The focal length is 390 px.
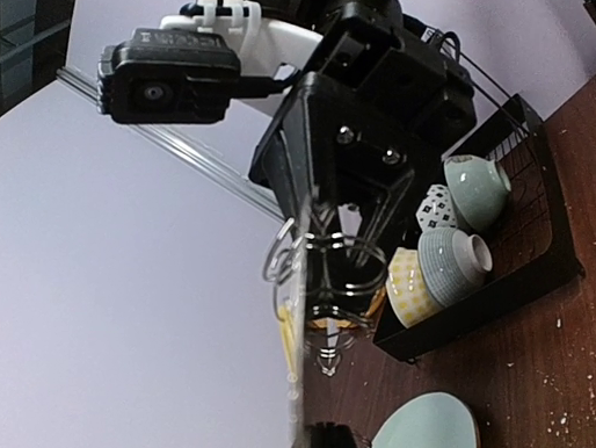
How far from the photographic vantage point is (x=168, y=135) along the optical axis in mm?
895

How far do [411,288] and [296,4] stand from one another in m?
0.364

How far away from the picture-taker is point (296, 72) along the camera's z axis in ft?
0.533

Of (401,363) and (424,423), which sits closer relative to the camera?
(424,423)

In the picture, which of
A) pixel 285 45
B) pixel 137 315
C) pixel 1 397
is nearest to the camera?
pixel 285 45

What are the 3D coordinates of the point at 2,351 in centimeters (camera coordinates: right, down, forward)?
(-50.7, 20.7, 51.2)

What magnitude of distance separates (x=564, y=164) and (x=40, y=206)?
91.9 centimetres

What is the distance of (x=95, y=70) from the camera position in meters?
0.827

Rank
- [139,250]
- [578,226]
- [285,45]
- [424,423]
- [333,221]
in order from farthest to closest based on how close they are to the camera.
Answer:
[139,250] > [424,423] > [578,226] > [285,45] > [333,221]

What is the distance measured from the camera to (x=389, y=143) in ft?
0.477

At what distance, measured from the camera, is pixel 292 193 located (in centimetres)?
14.5

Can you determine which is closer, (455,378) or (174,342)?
(455,378)

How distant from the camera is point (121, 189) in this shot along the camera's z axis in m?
0.792

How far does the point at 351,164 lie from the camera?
0.151m

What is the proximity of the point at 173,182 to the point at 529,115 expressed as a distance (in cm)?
73.7

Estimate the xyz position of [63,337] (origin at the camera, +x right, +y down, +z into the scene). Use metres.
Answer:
(-0.412, 0.191, 0.578)

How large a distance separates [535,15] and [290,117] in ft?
1.875

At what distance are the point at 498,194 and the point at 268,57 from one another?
1.398ft

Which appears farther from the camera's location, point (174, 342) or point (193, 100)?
point (174, 342)

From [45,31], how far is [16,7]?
37.4cm

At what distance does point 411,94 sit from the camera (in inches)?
5.56

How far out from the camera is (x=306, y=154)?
134 millimetres

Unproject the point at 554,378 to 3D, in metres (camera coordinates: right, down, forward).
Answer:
(0.236, 0.142, 0.285)
